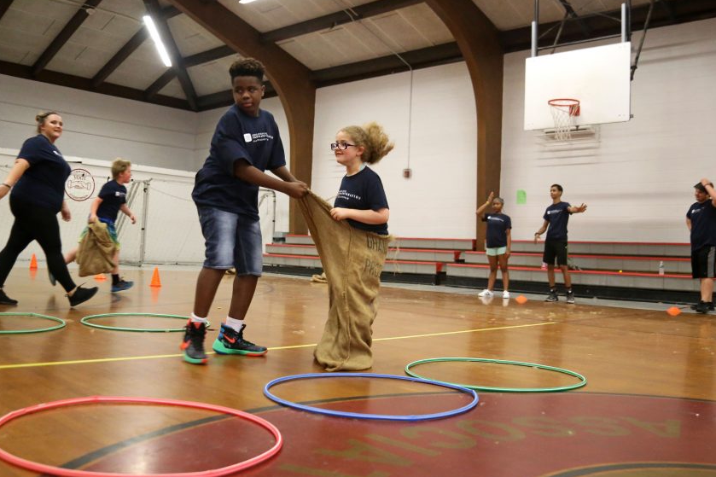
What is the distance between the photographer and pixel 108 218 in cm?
697

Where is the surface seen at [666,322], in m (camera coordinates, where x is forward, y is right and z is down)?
(6.76, 3.48, 0.95)

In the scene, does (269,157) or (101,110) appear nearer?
(269,157)

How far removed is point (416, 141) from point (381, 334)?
1104cm

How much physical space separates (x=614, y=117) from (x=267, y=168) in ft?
26.3

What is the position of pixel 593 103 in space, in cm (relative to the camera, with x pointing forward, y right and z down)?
(1022, 404, -232)

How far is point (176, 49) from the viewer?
18107 millimetres

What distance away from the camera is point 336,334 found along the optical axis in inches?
135

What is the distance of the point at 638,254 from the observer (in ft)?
37.4

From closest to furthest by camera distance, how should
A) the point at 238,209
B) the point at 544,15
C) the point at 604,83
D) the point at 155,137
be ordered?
1. the point at 238,209
2. the point at 604,83
3. the point at 544,15
4. the point at 155,137

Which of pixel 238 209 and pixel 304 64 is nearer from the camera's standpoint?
pixel 238 209

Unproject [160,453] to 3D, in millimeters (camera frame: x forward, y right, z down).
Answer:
(1868, -597, 649)

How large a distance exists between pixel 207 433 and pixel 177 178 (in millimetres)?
17148

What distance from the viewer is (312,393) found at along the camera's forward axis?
2744 mm

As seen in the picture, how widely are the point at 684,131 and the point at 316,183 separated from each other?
9942 mm

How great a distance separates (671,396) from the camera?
9.75 ft

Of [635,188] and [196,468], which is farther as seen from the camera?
[635,188]

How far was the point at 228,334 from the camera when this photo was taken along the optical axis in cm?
366

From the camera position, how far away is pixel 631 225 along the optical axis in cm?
1185

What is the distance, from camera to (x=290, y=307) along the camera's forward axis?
6759 mm

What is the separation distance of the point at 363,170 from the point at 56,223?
3.16 meters

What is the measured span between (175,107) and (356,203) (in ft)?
64.6

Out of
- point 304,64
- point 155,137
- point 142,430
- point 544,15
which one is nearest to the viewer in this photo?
point 142,430
